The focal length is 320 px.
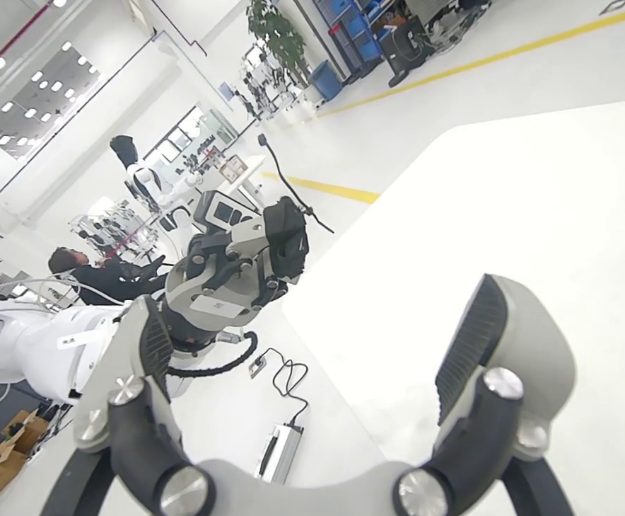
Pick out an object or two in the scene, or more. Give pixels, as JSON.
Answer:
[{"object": "zip tie", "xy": [283, 170]}]

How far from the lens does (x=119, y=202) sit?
6024mm

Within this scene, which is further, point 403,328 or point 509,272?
point 403,328

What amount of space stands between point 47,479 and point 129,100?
593.1 centimetres

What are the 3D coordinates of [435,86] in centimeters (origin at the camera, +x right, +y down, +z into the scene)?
(107.1, -148.7, 284.1)

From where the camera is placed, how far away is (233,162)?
2.87m

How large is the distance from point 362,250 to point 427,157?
0.28 meters

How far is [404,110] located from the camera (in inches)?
116.96

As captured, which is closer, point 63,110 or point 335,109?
point 335,109

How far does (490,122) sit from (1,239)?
780.2 cm

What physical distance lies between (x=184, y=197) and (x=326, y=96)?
9.973 ft

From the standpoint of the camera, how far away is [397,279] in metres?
0.52

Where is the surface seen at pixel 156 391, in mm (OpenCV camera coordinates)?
(-41, 36, 81)

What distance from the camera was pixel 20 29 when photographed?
5325 millimetres

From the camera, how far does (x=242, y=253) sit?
0.22 metres

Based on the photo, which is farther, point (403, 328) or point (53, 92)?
point (53, 92)

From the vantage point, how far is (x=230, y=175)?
287.3 centimetres

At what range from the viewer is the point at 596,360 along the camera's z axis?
285 mm
